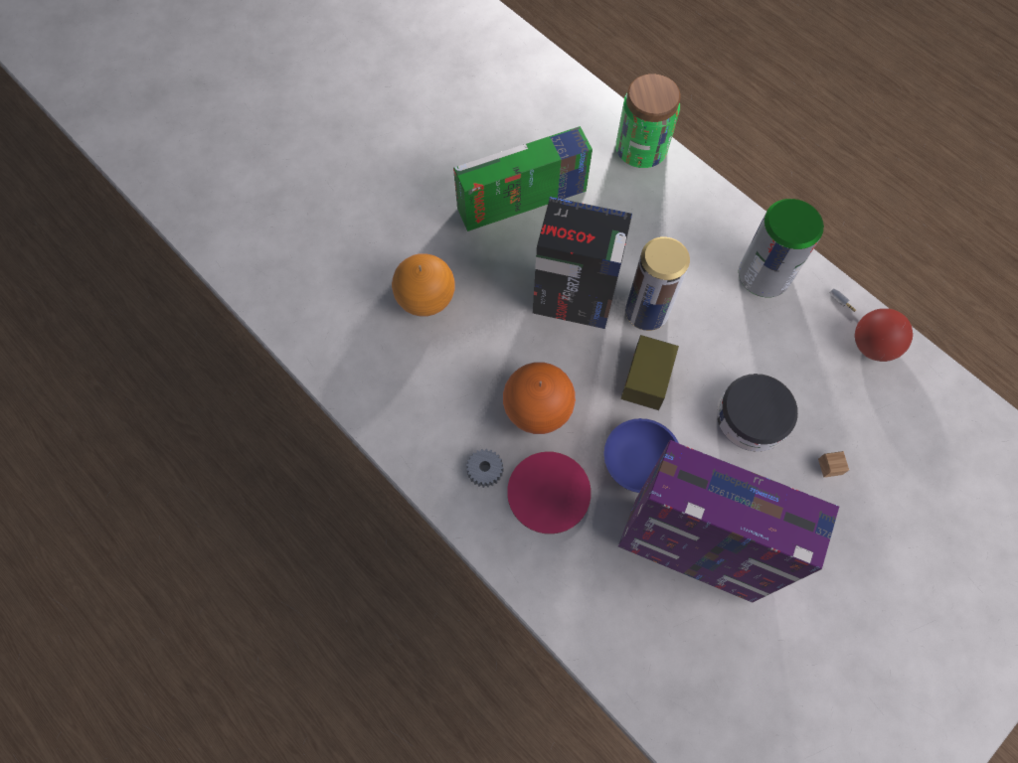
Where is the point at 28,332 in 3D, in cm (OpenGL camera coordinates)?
(-103.7, 10.6, -180.3)

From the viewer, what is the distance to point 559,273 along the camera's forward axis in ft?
3.008

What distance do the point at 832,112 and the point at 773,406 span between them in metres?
1.375

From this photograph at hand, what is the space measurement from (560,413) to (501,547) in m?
0.160

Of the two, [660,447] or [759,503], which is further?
[660,447]

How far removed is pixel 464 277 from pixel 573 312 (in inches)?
5.79

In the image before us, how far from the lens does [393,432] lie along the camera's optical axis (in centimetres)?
96.3

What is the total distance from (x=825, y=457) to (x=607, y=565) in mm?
272

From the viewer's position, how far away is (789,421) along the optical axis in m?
0.932

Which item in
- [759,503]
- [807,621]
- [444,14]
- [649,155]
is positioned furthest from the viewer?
[444,14]

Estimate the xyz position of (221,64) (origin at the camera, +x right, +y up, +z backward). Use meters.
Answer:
(-0.402, 0.443, -1.166)

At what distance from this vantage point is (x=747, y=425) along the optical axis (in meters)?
0.930

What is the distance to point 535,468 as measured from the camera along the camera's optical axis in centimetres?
94.3

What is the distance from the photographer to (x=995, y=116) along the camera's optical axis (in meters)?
2.025

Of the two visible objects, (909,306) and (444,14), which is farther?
(909,306)

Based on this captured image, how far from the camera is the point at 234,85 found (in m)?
1.152

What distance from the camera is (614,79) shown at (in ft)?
6.776
